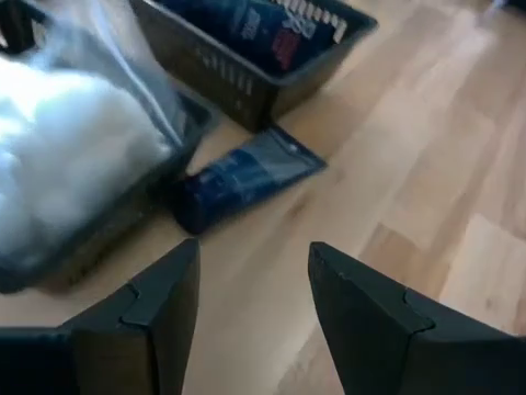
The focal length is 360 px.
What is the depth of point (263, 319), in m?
0.165
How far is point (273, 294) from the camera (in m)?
0.172
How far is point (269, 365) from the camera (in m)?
0.153
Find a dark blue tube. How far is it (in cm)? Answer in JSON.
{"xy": [242, 181], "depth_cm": 18.2}
